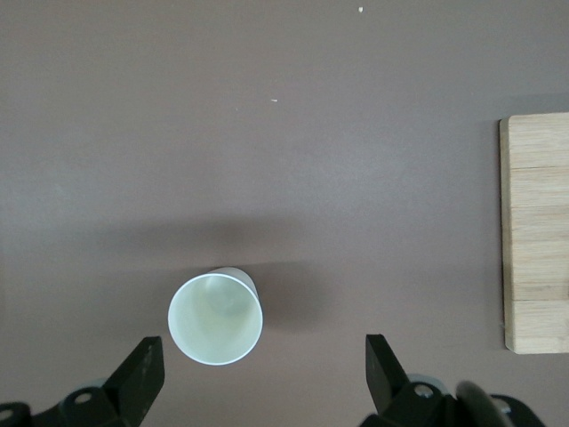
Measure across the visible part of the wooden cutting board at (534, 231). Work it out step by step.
Real size ≈ 23.5 cm
Endpoints: (534, 115), (534, 352)
Size in pixels = 352 - 115 = 237 px
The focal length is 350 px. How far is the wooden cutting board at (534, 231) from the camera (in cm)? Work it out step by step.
Depth = focal length * real size / size in pixels = 350 * 23.5 / 237 = 34.7 cm
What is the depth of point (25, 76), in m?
0.356
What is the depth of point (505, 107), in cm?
34.6
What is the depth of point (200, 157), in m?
0.355
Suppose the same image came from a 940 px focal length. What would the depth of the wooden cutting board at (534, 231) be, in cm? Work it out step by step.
Depth = focal length * real size / size in pixels = 940 * 23.5 / 237 = 93.2 cm
